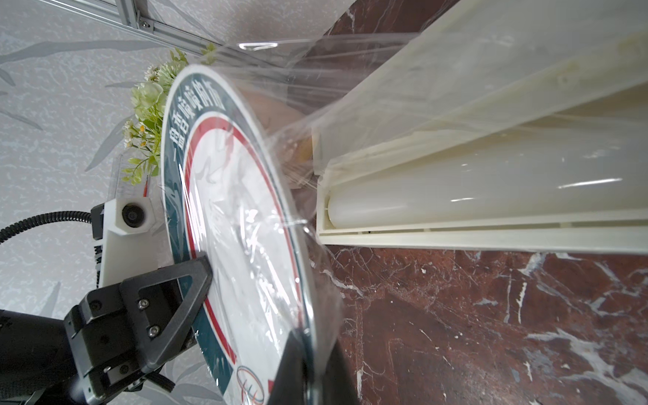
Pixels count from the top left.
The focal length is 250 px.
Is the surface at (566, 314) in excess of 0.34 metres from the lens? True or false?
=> false
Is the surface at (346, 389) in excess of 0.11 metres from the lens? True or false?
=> false
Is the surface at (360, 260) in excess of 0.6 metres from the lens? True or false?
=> false
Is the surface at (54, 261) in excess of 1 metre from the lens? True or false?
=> false
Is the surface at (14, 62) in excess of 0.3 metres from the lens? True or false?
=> true
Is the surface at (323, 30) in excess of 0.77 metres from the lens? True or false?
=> false
